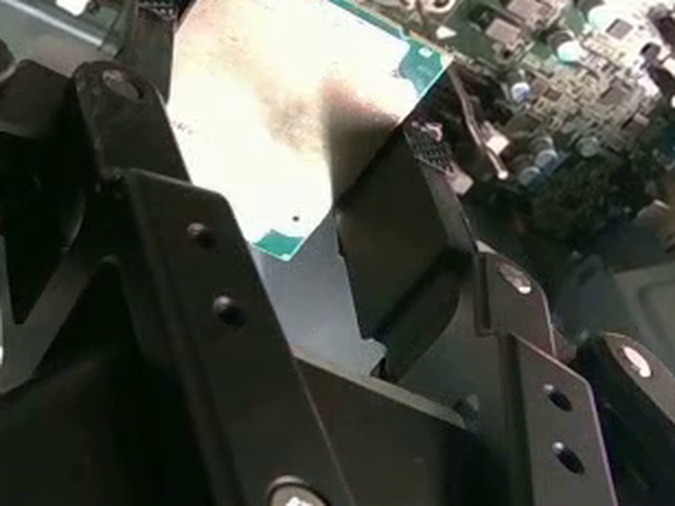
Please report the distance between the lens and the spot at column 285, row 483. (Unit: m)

0.068m.

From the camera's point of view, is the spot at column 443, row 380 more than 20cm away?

No.

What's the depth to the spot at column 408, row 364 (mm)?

123mm.

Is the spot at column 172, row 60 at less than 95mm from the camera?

No.

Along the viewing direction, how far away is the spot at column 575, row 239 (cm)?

35.6cm.

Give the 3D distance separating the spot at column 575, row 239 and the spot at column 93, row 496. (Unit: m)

0.310m.

